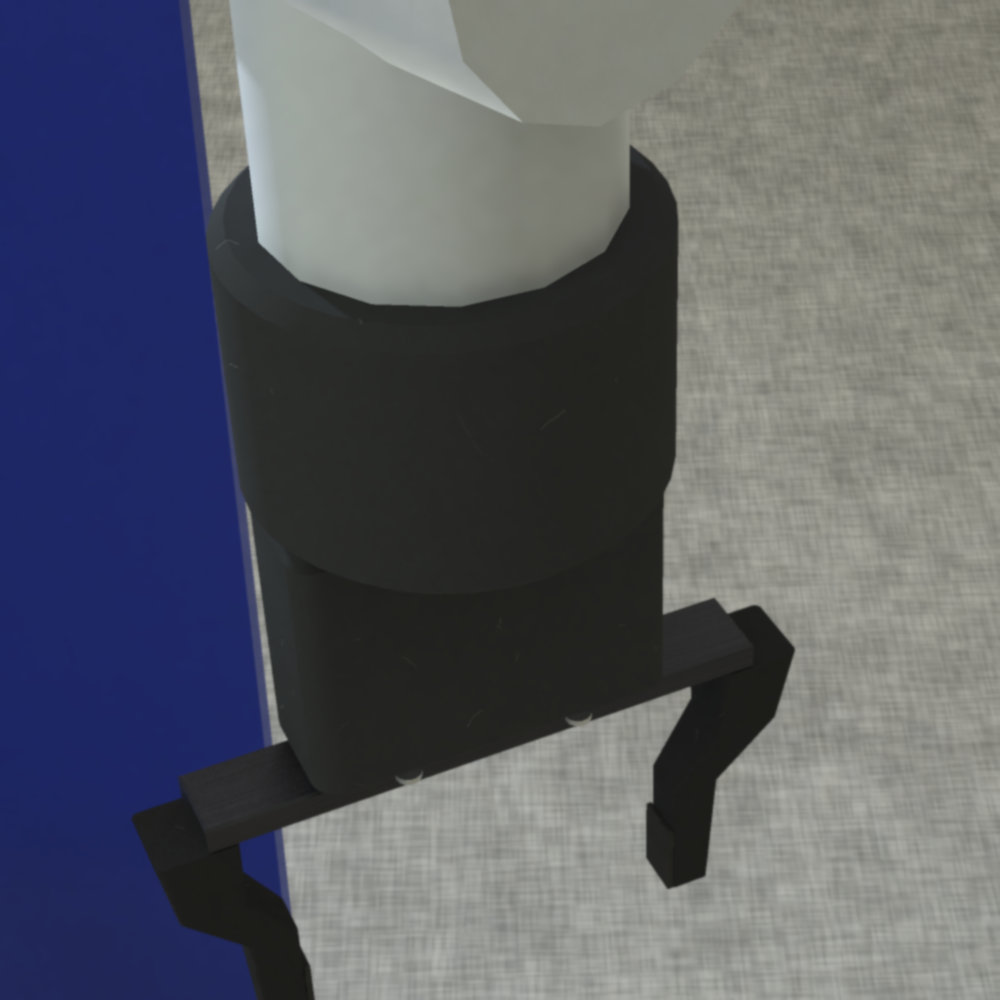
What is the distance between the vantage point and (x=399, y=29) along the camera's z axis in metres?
0.294

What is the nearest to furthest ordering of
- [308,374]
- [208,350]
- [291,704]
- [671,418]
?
1. [308,374]
2. [671,418]
3. [291,704]
4. [208,350]

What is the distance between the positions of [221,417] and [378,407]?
1.300ft

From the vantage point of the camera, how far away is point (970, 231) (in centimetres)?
279.5

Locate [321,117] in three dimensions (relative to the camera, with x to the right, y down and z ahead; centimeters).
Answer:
(-2.5, -5.4, 32.6)

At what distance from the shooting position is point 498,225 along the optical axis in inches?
13.16

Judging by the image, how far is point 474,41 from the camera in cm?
28.9

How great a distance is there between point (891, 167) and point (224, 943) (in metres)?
2.189

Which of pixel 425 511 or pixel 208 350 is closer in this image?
pixel 425 511

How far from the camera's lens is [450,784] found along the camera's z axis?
6.869 feet

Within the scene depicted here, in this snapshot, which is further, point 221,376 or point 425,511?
point 221,376

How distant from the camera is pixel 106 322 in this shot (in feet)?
2.330

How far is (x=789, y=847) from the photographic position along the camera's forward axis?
2.027 m

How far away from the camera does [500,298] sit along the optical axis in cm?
34.2

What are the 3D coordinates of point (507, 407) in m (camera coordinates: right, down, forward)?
(0.001, -0.014, 0.344)

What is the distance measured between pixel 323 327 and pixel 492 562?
0.048m

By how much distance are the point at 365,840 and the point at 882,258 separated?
1.084 m

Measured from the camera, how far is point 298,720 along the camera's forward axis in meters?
0.408

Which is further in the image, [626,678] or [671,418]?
[626,678]

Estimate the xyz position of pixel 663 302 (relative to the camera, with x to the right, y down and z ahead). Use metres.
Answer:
(0.025, -0.030, 0.358)

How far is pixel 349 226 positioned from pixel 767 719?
0.547 ft

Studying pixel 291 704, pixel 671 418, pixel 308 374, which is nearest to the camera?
pixel 308 374

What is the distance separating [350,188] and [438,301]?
22 millimetres
